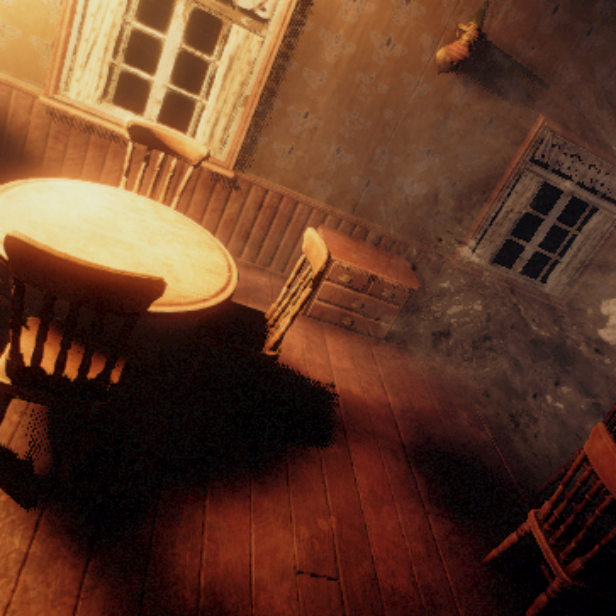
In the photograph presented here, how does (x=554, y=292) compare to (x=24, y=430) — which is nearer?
(x=24, y=430)

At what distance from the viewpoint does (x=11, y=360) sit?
93.6 inches

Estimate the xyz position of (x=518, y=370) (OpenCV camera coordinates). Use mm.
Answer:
(2475, 734, 6161)

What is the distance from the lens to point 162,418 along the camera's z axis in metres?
3.31

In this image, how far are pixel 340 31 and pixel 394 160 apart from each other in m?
1.21

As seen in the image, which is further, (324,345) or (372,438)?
(324,345)

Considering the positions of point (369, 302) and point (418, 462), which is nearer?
point (418, 462)

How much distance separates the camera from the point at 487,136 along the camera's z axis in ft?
16.5

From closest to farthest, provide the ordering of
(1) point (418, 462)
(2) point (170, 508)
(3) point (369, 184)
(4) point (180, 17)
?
(2) point (170, 508) < (1) point (418, 462) < (4) point (180, 17) < (3) point (369, 184)

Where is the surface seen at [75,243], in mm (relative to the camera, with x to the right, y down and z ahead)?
(-1221, -342, 2989)

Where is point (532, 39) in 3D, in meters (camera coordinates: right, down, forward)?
(1.98, -2.34, 4.62)

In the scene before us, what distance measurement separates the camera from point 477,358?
5.95 m

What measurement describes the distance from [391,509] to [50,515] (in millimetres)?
1954

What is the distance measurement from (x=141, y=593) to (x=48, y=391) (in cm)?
97

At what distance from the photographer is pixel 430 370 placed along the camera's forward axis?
5.24 metres

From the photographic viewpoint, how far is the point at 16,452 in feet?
9.01

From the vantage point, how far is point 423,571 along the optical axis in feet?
10.3

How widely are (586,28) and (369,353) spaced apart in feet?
11.4

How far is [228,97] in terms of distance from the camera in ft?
15.2

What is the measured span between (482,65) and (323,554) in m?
4.16

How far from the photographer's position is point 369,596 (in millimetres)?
2845

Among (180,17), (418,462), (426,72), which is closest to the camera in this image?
(418,462)

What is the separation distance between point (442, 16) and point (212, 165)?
2314mm
